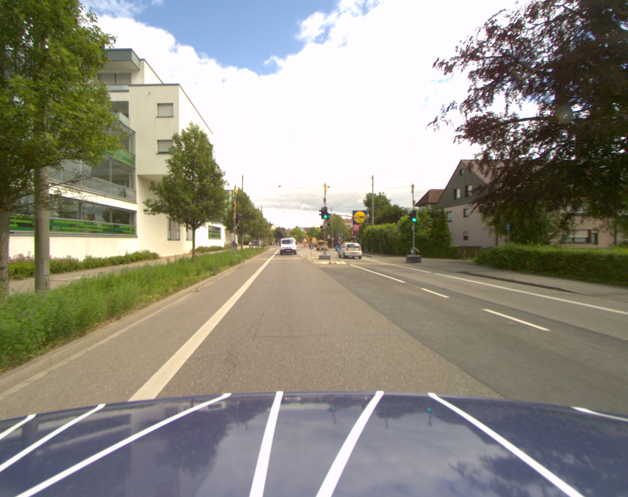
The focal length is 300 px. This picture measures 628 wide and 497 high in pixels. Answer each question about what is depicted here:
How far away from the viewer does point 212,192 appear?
1503cm

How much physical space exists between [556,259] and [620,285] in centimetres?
251

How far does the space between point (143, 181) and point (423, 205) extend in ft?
129

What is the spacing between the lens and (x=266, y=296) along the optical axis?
9.04 metres

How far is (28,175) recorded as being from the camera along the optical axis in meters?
4.22

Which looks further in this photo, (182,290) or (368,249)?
(368,249)

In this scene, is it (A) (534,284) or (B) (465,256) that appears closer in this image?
(A) (534,284)

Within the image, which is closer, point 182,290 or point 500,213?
point 182,290

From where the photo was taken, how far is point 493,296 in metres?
10.5

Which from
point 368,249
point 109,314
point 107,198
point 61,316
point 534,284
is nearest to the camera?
point 61,316

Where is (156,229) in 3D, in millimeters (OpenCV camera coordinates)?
(-14415, -1741, 25411)

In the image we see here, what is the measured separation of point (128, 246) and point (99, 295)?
1672 centimetres

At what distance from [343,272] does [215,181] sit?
333 inches

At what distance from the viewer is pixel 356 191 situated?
2336cm

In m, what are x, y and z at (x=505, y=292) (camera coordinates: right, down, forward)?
(6.89, 1.59, 11.83)

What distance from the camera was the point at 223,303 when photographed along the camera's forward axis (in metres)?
8.09

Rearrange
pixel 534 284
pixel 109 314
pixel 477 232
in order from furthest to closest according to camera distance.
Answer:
pixel 477 232 > pixel 534 284 > pixel 109 314

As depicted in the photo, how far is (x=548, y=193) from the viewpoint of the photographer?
19.4 metres

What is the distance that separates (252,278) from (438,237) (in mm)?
21092

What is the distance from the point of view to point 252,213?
31797 millimetres

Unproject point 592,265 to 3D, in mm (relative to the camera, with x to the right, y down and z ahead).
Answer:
(10043, 609, 12199)

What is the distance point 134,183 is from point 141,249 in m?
5.26

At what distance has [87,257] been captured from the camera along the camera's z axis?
53.1ft
